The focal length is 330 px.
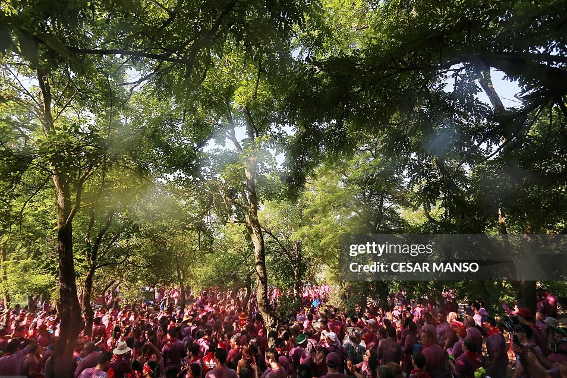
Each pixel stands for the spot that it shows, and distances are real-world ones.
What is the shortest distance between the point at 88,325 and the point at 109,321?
68 cm

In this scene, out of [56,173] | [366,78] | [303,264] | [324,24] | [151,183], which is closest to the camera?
[366,78]

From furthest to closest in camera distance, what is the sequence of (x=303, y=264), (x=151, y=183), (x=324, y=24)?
(x=303, y=264) > (x=151, y=183) > (x=324, y=24)

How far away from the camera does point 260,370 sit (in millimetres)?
7763

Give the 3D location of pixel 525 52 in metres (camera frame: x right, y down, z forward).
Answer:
(3.58, -2.02, 4.93)

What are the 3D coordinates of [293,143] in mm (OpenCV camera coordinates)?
(230, -1005, 7317)

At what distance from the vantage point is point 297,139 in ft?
23.3

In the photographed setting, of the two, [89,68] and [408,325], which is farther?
[408,325]

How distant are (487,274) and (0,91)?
1501 centimetres

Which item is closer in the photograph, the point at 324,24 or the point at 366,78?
the point at 366,78

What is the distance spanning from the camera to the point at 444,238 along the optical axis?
391 inches

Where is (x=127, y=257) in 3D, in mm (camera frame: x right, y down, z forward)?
(-6000, 2616, 12693)

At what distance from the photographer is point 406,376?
24.1 ft

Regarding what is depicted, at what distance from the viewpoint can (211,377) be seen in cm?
529

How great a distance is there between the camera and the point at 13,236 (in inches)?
444

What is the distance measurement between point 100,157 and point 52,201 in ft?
25.8

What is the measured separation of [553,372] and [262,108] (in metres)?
10.4

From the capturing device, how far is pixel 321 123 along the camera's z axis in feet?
22.1

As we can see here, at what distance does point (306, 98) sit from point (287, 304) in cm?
1183

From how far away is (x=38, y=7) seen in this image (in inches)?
181

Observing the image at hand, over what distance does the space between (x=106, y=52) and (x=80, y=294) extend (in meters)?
14.6

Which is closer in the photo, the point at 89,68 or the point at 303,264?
the point at 89,68

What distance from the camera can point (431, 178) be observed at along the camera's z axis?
6564 mm
